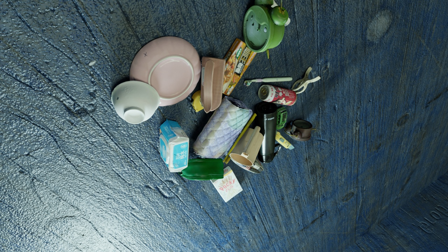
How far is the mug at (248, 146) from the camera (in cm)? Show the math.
Edges: (259, 126), (234, 161)
Actual size parallel to the image plane ≈ 13.9 cm
Size in pixels = √((259 − 234)² + (161 − 126)²) = 43 px
Focal length ≈ 320 px
Depth = focal length × actual size / size in pixels = 320 × 13.9 / 43 = 103.4 cm
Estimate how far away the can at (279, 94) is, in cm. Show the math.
Edges: (258, 91), (296, 99)
Actual size parallel to the image plane ≈ 12.8 cm
Size in pixels = √((296 − 258)² + (99 − 91)²) = 39 px
Depth = focal length × actual size / size in pixels = 320 × 12.8 / 39 = 105.0 cm
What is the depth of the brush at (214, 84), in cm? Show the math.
Edges: (213, 57), (207, 112)
Actual size parallel to the image plane ≈ 14.8 cm
Size in pixels = √((213 − 207)² + (112 − 57)²) = 55 px
Depth = focal length × actual size / size in pixels = 320 × 14.8 / 55 = 86.1 cm
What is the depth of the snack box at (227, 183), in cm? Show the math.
Edges: (223, 168), (240, 192)
Actual size parallel to the image plane ≈ 10.8 cm
Size in pixels = √((240 − 223)² + (192 − 168)²) = 29 px
Depth = focal length × actual size / size in pixels = 320 × 10.8 / 29 = 119.2 cm
